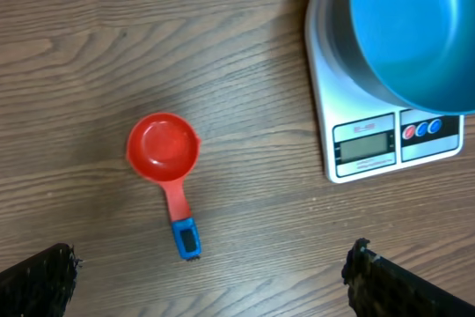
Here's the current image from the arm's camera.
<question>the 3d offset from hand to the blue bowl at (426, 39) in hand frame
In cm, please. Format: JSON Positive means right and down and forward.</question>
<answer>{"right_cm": 19.9, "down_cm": -5.7, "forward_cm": 21.7}</answer>
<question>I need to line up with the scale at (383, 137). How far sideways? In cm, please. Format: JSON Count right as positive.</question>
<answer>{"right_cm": 17.3}</answer>
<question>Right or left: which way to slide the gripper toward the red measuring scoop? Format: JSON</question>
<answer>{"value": "left"}</answer>
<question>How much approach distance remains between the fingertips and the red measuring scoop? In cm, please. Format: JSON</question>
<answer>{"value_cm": 18.8}</answer>
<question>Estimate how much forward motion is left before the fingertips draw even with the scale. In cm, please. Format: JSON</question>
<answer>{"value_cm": 20.1}</answer>
